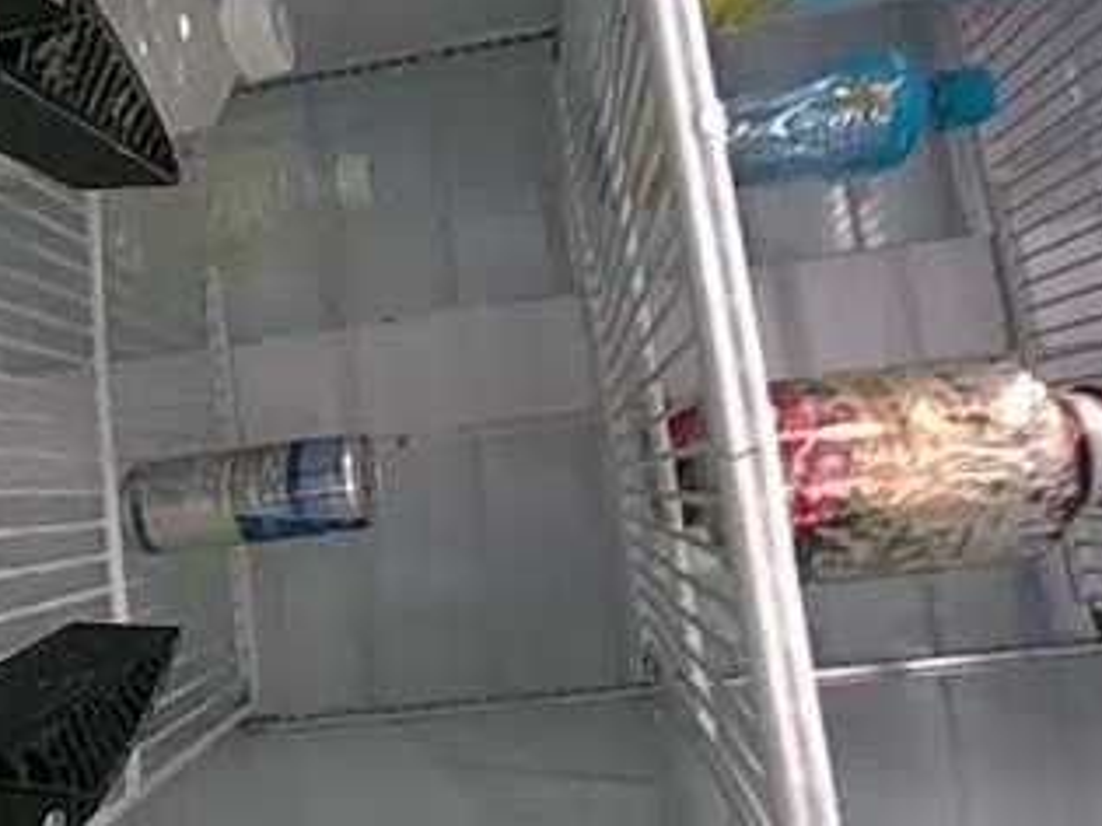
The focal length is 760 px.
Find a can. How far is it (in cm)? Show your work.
Position in the image: (278, 491)
Edge pixels: (123, 512), (379, 479)
Size in the image = √((379 − 123)² + (512 − 479)²) = 258 px
Real size ≈ 13.7 cm
Depth = focal length × real size / size in the image = 760 × 13.7 / 258 = 40.4 cm
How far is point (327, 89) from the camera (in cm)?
58.3
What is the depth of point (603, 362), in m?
0.527
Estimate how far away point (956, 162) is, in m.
0.536
